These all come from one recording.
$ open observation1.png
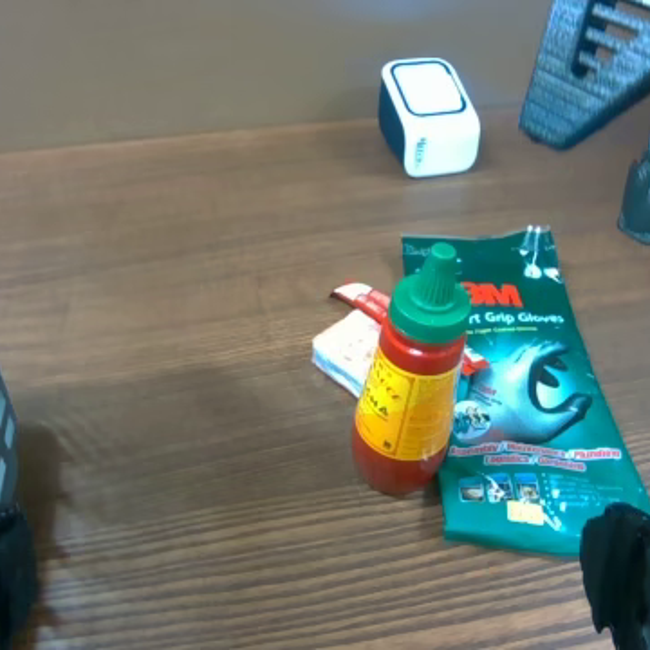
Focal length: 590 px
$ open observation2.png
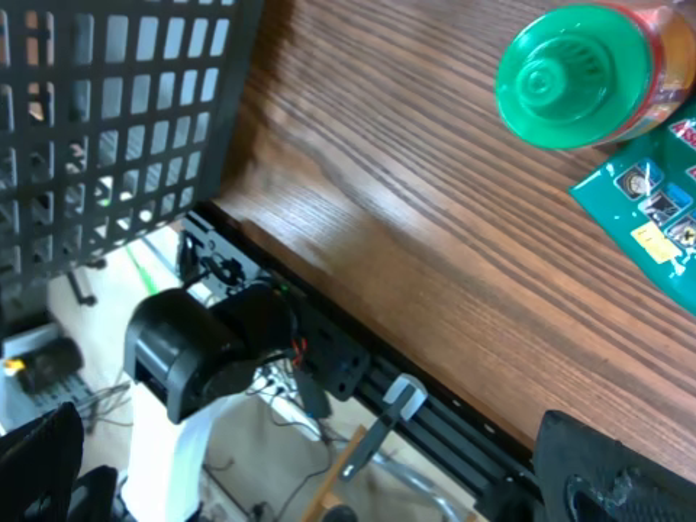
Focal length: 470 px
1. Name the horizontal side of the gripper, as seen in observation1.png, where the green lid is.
right
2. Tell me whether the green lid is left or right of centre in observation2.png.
right
